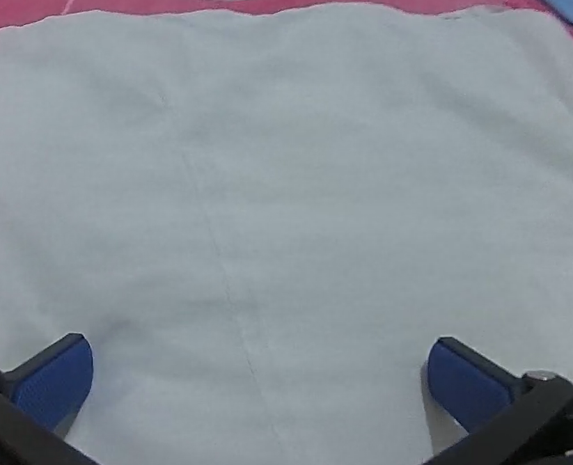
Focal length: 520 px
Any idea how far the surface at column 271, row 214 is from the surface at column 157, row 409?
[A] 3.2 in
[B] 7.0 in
[A] 3.2 in
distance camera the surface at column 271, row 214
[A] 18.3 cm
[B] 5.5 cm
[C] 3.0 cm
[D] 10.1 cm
[A] 18.3 cm
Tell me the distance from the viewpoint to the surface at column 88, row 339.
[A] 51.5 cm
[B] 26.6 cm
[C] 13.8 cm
[C] 13.8 cm
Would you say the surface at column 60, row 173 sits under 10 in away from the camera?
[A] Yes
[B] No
[A] Yes
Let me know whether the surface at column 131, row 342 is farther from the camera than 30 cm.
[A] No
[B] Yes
[A] No
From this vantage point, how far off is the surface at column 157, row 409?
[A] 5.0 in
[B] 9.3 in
[A] 5.0 in
